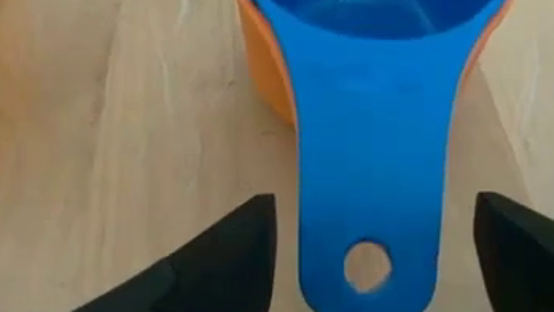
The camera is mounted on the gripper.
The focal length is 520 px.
which farther point (72, 42) vs point (105, 285) - Point (72, 42).
which farther point (27, 80) vs point (15, 212) - Point (27, 80).
farthest of point (417, 24) and point (231, 261) - Point (417, 24).
point (171, 145) distance from lens - 0.173 m.
distance from point (417, 24) to point (105, 285) - 0.130 m.
